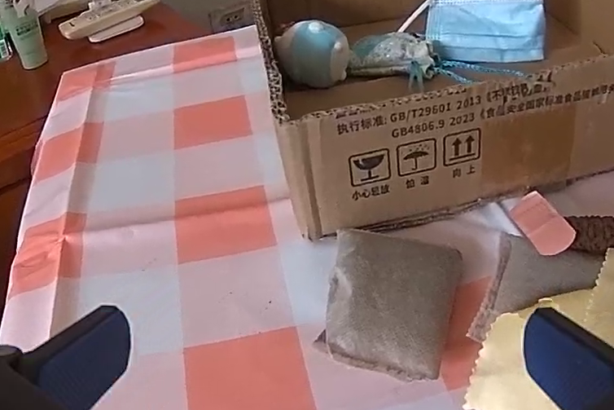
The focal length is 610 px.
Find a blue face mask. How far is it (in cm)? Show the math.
Pixel: (494, 19)
Edge pixels: (427, 20), (545, 20)
Apparent span = 545 − 427 = 118 px
Physical span ≈ 8.6 cm
Depth = focal length × physical span / apparent span = 610 × 8.6 / 118 = 44.5 cm
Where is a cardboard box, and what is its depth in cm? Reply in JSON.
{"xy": [372, 152], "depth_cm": 29.5}
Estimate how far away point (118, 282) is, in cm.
31.1
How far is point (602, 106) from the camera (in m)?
0.307
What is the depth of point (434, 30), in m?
0.427
